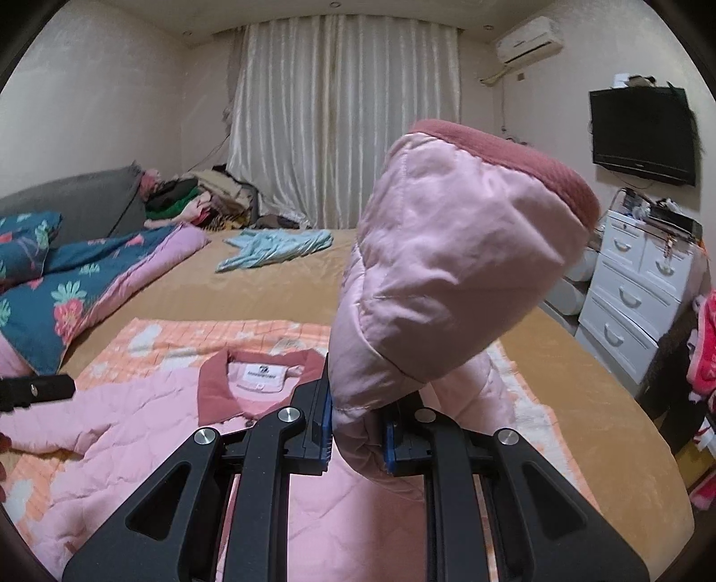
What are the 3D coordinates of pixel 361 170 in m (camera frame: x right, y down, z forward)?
(0.056, -1.186, 2.460)

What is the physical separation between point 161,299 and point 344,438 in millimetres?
970

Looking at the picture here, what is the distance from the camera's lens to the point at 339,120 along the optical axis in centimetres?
223.6

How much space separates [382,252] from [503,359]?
542 millimetres

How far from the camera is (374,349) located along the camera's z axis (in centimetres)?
7.1

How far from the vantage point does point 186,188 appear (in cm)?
172.1

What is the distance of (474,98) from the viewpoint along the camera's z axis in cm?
217.8

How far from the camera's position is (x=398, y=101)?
216.2cm

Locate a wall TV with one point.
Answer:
[645, 134]

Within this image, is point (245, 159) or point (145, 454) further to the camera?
point (245, 159)

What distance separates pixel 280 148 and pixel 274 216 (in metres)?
0.694

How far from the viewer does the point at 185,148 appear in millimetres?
2276

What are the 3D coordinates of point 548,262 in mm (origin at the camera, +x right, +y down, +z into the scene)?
(44, -7, 51)

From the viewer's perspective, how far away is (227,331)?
24.27 inches

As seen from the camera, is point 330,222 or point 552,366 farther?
point 330,222

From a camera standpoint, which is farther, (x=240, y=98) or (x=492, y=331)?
(x=240, y=98)

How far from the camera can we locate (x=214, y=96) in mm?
2072
